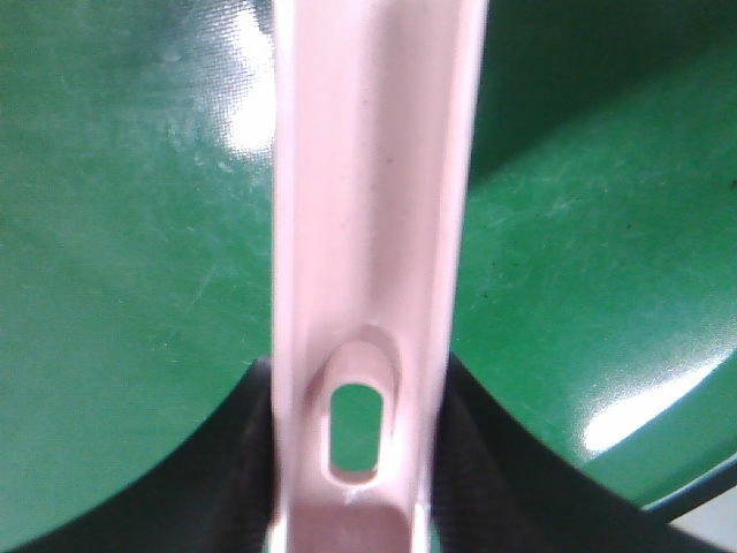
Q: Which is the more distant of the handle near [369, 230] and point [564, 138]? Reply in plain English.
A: Of the handle near [369, 230] and point [564, 138], the one with the larger depth is point [564, 138].
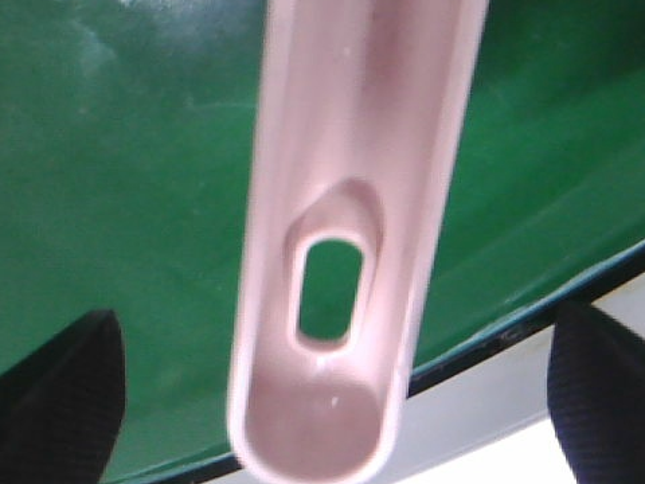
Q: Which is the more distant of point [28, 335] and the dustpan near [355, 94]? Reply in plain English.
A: Of point [28, 335] and the dustpan near [355, 94], the one with the larger depth is point [28, 335].
